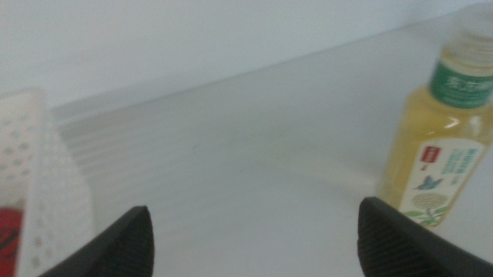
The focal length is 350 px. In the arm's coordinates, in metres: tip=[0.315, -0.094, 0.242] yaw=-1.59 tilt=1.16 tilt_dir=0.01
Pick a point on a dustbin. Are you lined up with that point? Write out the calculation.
Dustbin: pixel (38, 177)
Where the gripper would land if it went straight down: below the image
Error right in the image: about -0.174 m
Error up in the image: about 0.114 m
Image right, in the arm's axes = (cos(yaw), sin(yaw)) = (cos(-1.59), sin(-1.59)) = (-0.019, -1.000)
Image up, in the arm's axes = (-sin(yaw), cos(yaw)) = (1.000, -0.019)
Move = error right * image right + error up * image up = -0.174 * (-0.019, -1.000) + 0.114 * (1.000, -0.019) = (0.117, 0.172) m
Goal = tip + move = (0.315, -0.094) + (0.117, 0.172) = (0.432, 0.078) m
Length of the move = sqrt(0.117^2 + 0.172^2) = 0.208 m
Lined up (within 0.02 m)? 0.208 >= 0.02, so no
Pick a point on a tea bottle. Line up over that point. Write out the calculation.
Tea bottle: pixel (447, 146)
Where the gripper would land if it went straight down: below the image
Error right in the image: about 0.139 m
Error up in the image: about 0.116 m
Image right, in the arm's axes = (cos(yaw), sin(yaw)) = (cos(-1.59), sin(-1.59)) = (-0.019, -1.000)
Image up, in the arm's axes = (-sin(yaw), cos(yaw)) = (1.000, -0.019)
Move = error right * image right + error up * image up = 0.139 * (-0.019, -1.000) + 0.116 * (1.000, -0.019) = (0.113, -0.141) m
Goal = tip + move = (0.315, -0.094) + (0.113, -0.141) = (0.428, -0.235) m
Length of the move = sqrt(0.113^2 + (-0.141)^2) = 0.181 m
Lined up already (within 0.02 m)? 0.181 >= 0.02, so no
